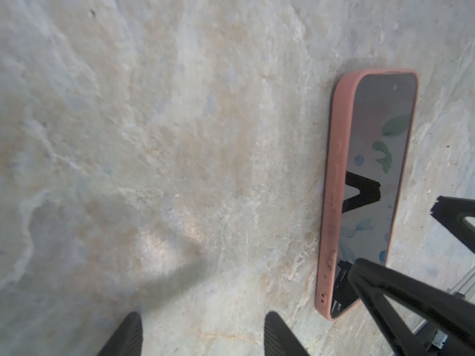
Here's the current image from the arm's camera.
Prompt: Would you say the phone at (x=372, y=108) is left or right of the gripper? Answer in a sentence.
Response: To line up with the phone at (x=372, y=108), the gripper must shift right.

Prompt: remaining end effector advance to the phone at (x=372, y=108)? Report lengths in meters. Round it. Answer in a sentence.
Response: Projected onto the approach axis, the distance from the fingertips to the phone at (x=372, y=108) comes to 0.07 meters.

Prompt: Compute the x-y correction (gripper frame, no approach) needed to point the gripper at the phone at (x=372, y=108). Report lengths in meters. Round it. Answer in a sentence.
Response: To center the phone at (x=372, y=108) on the tool axis, the gripper moves 0.10 meters to the right and 0.06 meters up.

